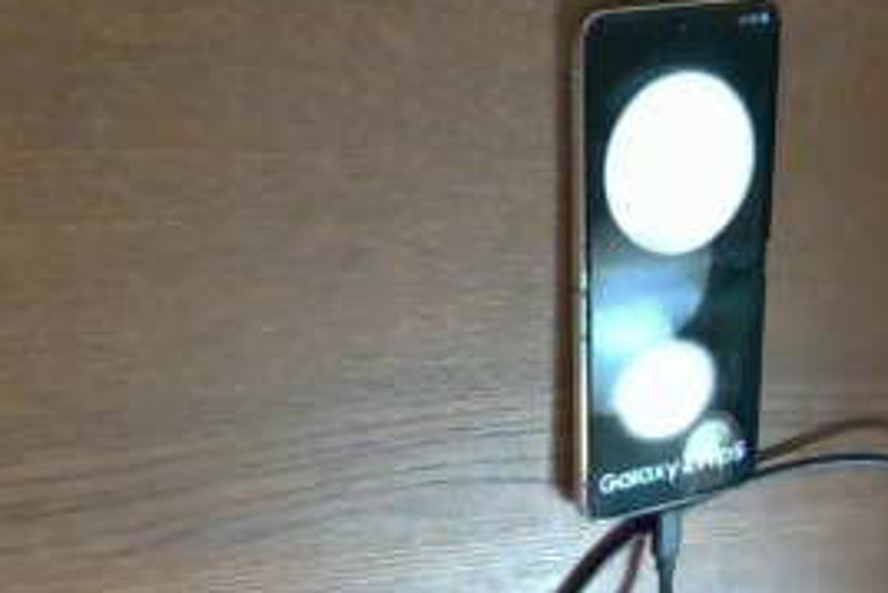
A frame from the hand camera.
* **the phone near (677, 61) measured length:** 164 mm.
